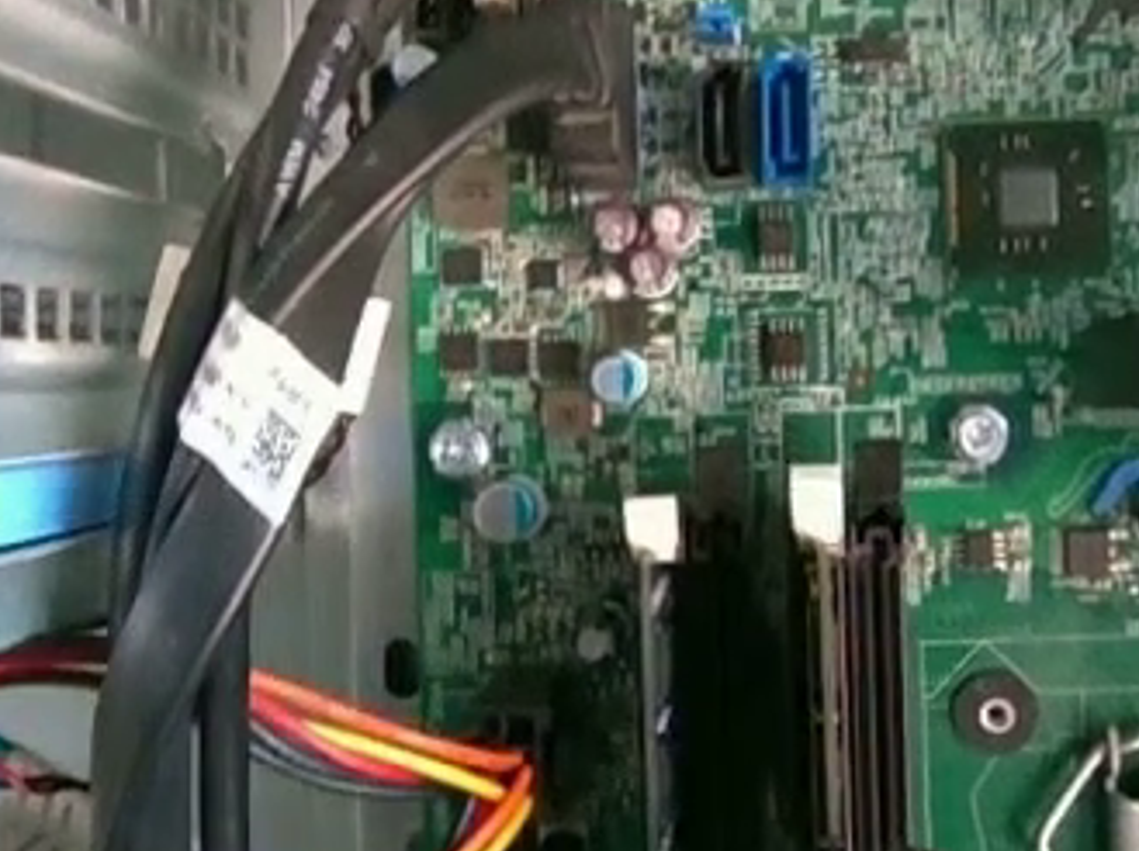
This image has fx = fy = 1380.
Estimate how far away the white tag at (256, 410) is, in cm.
12.6
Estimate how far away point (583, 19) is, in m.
0.15
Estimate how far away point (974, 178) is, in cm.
18.6
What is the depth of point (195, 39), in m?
0.17
